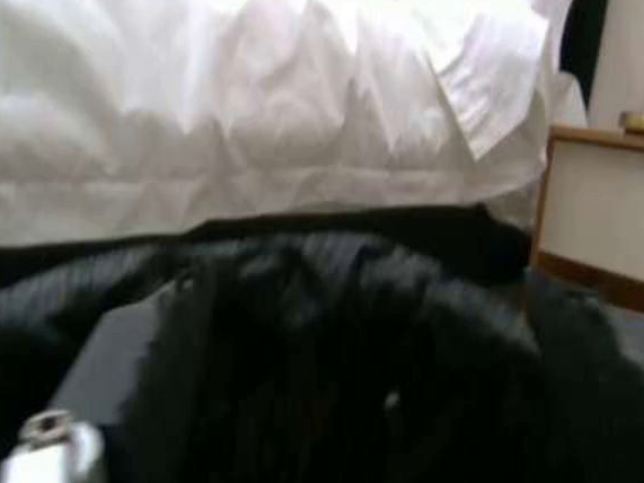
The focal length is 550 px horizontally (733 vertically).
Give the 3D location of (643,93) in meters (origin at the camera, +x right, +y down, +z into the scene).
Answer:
(0.700, -0.241, 1.206)

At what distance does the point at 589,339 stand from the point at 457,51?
75.4cm

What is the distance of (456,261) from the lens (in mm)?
984

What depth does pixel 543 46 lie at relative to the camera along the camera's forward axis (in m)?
0.805

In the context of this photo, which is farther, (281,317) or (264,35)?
(264,35)

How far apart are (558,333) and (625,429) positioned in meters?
0.027

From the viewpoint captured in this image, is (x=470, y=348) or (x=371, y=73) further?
(x=371, y=73)

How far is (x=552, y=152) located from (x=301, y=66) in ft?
1.703

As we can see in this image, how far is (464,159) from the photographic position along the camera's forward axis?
0.850m

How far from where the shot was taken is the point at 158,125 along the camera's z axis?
52.8cm

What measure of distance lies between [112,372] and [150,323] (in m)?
0.013

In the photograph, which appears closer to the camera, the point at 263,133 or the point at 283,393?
the point at 283,393

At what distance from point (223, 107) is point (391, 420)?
435 millimetres

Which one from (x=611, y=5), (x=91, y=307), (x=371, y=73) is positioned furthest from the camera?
(x=611, y=5)

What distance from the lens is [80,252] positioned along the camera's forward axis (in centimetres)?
51.5

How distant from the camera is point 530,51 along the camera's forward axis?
80.2 centimetres

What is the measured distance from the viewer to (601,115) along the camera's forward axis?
50.08 inches

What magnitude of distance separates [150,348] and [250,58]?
0.526 meters

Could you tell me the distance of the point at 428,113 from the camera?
0.801 metres

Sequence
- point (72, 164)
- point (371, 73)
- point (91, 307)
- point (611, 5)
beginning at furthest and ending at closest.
1. point (611, 5)
2. point (371, 73)
3. point (72, 164)
4. point (91, 307)

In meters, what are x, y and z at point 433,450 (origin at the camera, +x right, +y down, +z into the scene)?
(0.037, 0.053, 0.180)

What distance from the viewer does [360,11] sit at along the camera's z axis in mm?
742

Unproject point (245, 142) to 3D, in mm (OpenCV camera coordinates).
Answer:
(-82, -78, 597)
